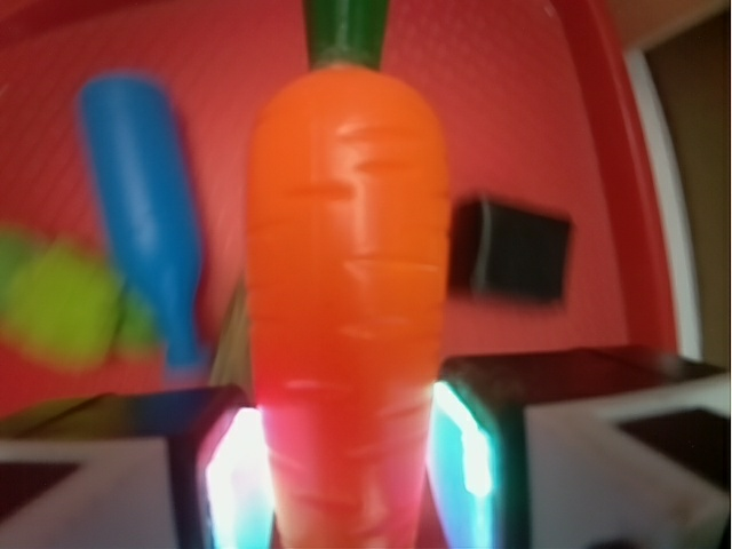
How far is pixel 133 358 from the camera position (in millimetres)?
146

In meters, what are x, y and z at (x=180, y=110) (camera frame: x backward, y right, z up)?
(-0.145, -0.066, 0.067)

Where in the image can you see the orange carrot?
(344, 297)

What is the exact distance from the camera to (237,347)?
0.460 ft

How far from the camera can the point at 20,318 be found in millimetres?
116

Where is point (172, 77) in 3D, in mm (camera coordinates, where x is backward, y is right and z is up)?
(-145, -70, 81)

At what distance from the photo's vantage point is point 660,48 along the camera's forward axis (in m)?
0.184

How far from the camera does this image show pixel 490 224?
0.142 meters

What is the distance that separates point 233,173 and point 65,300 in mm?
75

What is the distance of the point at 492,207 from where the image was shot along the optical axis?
0.141 meters

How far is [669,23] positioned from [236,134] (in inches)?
7.43

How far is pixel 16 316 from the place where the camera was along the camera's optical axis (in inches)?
4.58

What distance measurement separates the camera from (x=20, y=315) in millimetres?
116

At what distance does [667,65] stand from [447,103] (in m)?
0.140
